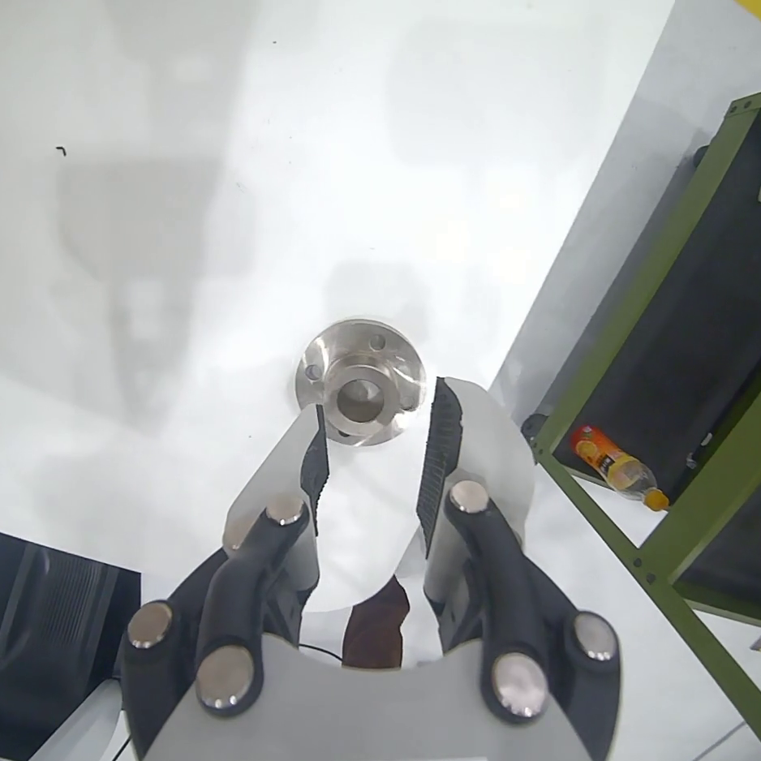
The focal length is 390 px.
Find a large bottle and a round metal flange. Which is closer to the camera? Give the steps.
Large bottle: pixel (628, 477), depth ≈ 63.5 cm
Round metal flange: pixel (361, 367), depth ≈ 15.8 cm
Comparison: 15.8 < 63.5
Answer: round metal flange
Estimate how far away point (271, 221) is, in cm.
14.8
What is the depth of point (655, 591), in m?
0.440
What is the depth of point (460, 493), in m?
0.080
